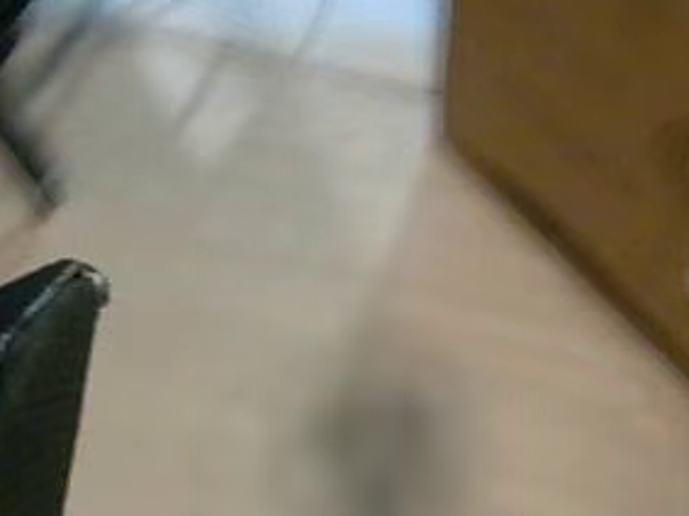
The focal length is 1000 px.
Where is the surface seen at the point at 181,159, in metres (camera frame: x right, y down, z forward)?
(-0.165, -0.101, 1.006)

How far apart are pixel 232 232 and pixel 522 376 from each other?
0.302 m

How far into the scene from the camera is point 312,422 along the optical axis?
863 mm

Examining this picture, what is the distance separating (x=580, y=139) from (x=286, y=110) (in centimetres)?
36.0

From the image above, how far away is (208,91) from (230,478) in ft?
1.386

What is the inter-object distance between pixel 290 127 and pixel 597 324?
36.4 cm

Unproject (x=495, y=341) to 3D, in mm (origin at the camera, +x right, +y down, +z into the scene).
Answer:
(134, 73, 889)

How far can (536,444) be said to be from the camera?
0.847 metres

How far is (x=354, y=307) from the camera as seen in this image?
2.990 ft

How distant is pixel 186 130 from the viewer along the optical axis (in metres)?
1.029

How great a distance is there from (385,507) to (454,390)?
115 millimetres

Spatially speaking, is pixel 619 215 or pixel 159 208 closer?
pixel 619 215

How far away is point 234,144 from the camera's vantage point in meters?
1.014

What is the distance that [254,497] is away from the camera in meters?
0.837

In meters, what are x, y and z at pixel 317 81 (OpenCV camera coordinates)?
(-0.028, -0.190, 1.059)

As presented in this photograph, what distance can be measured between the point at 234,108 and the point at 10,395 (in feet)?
3.210

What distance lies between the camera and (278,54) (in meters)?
1.083

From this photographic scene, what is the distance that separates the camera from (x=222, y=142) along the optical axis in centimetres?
101.7

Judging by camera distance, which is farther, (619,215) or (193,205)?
(193,205)

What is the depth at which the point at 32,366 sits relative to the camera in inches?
3.45
